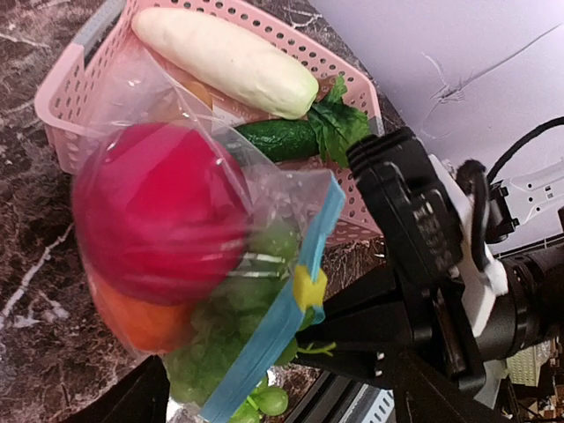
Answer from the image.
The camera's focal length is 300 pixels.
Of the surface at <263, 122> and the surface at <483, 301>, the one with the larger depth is the surface at <263, 122>.
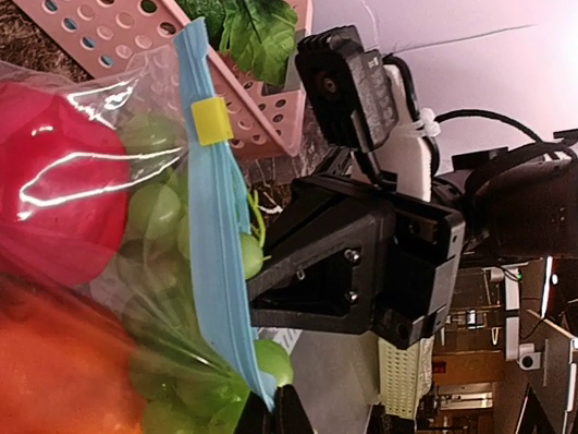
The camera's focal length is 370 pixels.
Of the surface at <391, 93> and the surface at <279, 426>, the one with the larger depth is the surface at <391, 93>.
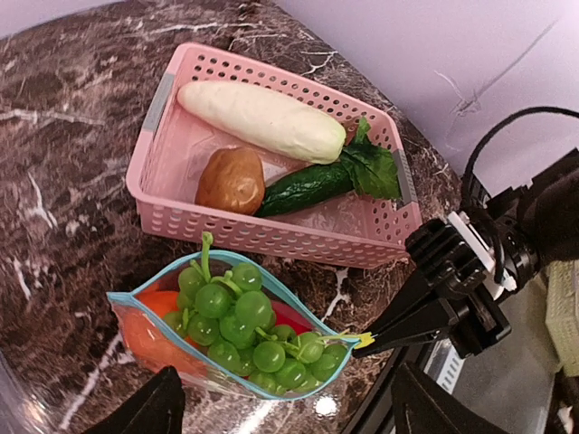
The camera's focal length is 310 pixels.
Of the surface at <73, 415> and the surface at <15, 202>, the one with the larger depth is the surface at <15, 202>.
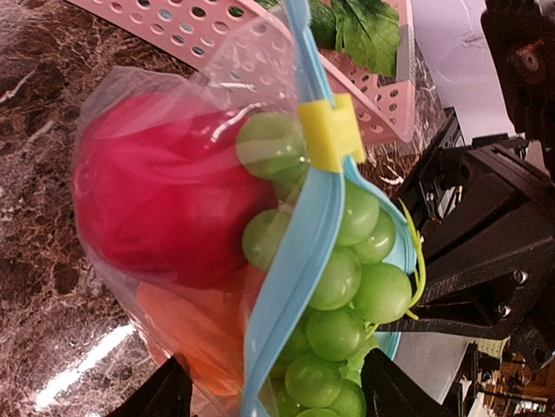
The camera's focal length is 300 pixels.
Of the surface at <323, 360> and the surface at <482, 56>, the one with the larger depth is the surface at <482, 56>.
